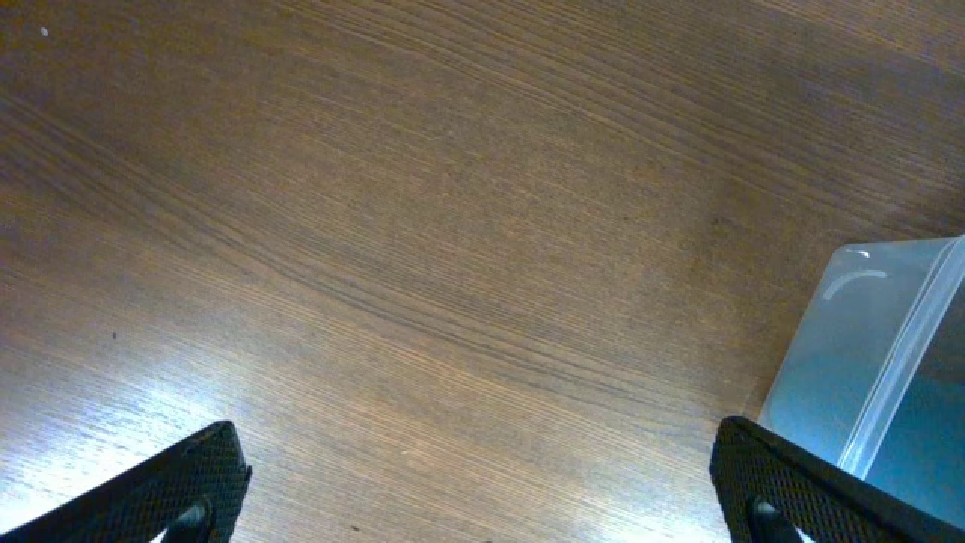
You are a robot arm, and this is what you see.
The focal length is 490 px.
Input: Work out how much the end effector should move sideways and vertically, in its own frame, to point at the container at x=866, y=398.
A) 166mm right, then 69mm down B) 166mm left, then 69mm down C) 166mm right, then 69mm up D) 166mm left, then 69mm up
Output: A
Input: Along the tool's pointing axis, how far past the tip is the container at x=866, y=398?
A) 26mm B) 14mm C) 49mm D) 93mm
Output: D
